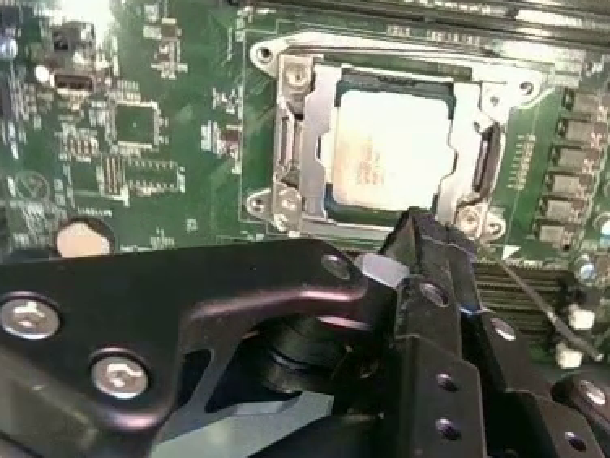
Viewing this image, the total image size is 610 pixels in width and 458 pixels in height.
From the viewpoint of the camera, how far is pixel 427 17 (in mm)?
221

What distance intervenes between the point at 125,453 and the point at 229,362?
39mm

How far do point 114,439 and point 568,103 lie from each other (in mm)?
209

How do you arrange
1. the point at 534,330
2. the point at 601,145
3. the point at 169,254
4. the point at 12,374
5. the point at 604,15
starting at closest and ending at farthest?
the point at 12,374, the point at 169,254, the point at 604,15, the point at 601,145, the point at 534,330

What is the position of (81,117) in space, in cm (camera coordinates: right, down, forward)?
(-7.9, -3.9, 24.6)

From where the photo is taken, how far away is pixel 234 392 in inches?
4.04

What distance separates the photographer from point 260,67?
233 mm

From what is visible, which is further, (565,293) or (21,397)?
(565,293)

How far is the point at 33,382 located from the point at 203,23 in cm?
18.4

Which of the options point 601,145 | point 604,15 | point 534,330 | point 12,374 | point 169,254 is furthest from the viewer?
point 534,330

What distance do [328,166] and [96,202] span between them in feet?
0.30

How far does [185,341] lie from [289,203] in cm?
16.7

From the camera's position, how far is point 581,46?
0.22 metres

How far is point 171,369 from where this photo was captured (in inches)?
2.93

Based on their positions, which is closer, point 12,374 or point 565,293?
point 12,374

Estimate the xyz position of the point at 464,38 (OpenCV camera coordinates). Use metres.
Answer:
(0.055, -0.066, 0.224)

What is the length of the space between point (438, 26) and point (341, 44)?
34 mm

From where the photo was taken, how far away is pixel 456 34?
0.734 ft

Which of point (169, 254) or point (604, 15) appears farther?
point (604, 15)

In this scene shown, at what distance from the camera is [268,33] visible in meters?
0.23

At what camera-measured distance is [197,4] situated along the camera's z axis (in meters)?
0.23

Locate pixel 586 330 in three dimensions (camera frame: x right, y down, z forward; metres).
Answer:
(0.119, 0.042, 0.258)

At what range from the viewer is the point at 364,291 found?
0.11 metres
